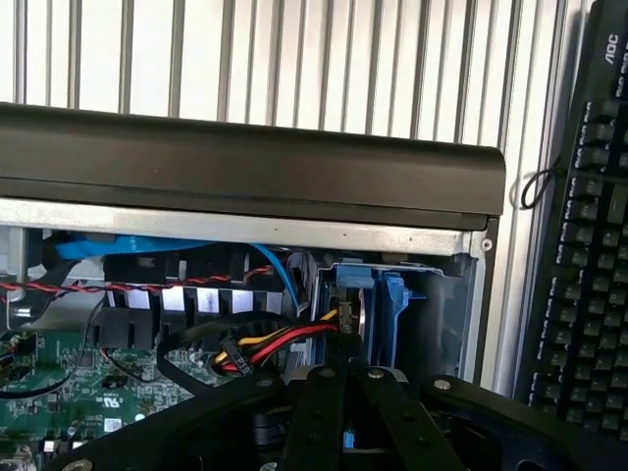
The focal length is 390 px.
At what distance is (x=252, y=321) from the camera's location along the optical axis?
0.726 feet

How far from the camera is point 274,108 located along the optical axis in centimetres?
32.8

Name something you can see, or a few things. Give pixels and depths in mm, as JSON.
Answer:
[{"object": "slatted table", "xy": [294, 59], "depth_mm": 327}, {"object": "black keyboard", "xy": [589, 245], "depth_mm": 321}]

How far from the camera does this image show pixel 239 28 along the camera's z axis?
1.057ft

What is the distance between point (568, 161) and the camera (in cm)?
32.9

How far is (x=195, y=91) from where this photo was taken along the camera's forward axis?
1.057 feet

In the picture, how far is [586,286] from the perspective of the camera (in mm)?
324

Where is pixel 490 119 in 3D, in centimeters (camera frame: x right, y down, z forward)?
(15.6, -10.7, 34.0)

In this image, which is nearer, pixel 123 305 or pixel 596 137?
pixel 123 305

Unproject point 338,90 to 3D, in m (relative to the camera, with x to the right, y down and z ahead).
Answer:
(0.021, -0.128, 0.330)

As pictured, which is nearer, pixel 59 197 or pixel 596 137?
pixel 59 197

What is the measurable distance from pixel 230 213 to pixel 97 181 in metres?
0.052

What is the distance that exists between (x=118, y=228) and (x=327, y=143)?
0.091m

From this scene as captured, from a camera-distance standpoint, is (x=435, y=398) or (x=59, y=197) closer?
(x=435, y=398)

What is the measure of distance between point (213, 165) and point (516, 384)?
1.148ft

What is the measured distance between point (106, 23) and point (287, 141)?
0.261m

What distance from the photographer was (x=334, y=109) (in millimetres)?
331

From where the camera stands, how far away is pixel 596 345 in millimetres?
328
